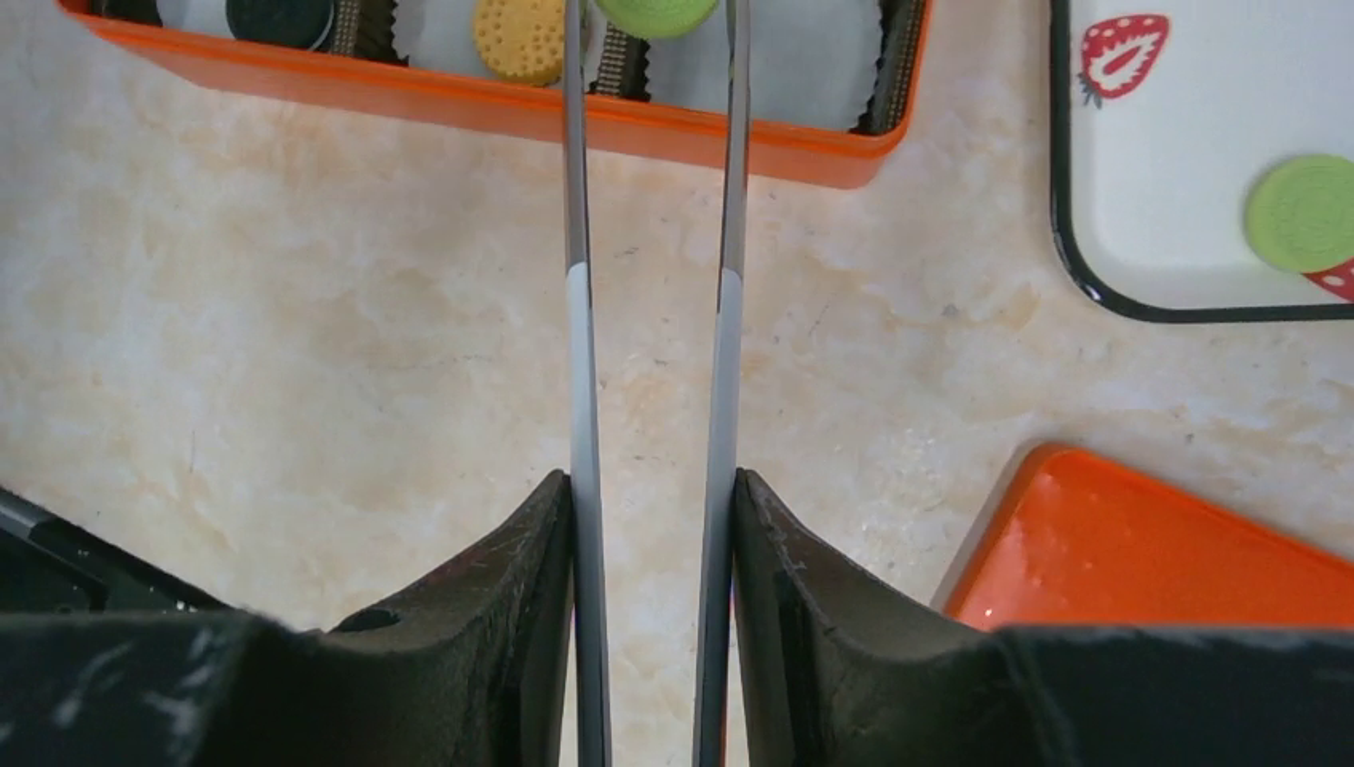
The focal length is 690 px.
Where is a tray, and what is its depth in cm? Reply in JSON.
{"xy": [1220, 99], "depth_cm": 27.3}
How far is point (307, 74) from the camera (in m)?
0.26
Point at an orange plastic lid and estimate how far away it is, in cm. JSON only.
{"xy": [1107, 550], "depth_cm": 28.7}
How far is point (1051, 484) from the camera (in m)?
0.29
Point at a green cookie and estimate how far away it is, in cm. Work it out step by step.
Position in the image: (1300, 206)
Endpoints: (1298, 157), (1298, 272)
Size in pixels = 272 - 157 = 115 px
Actual size ≈ 4.5 cm
Depth = focal length × actual size / size in pixels = 690 × 4.5 / 115 = 27.0 cm
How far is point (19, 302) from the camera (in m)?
0.33
